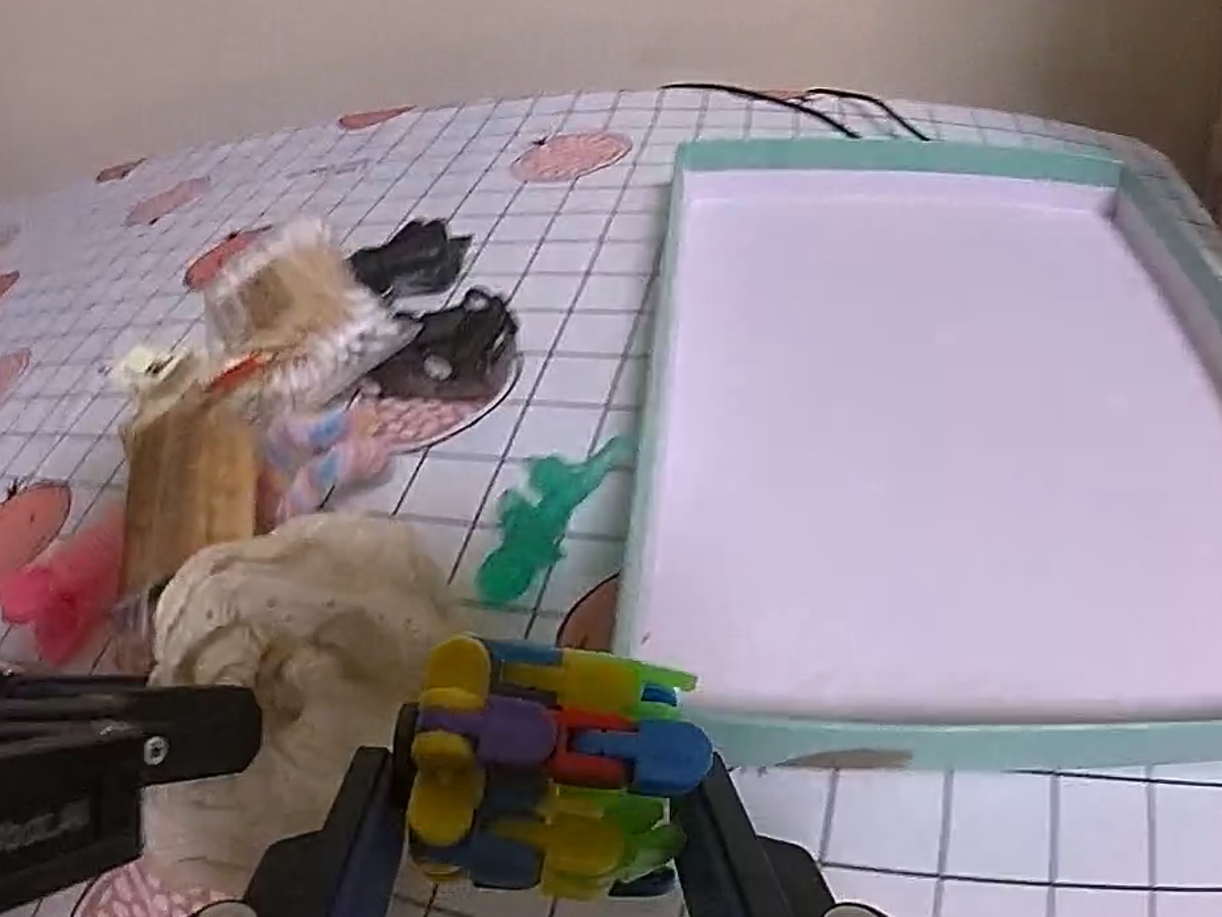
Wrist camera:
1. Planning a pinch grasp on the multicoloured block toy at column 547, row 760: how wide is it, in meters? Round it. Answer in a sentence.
To grasp the multicoloured block toy at column 547, row 760, the gripper must open about 0.04 meters.
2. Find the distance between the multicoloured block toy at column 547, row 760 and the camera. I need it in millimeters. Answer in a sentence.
Along the camera's viewing axis, the multicoloured block toy at column 547, row 760 is 104 millimeters out.
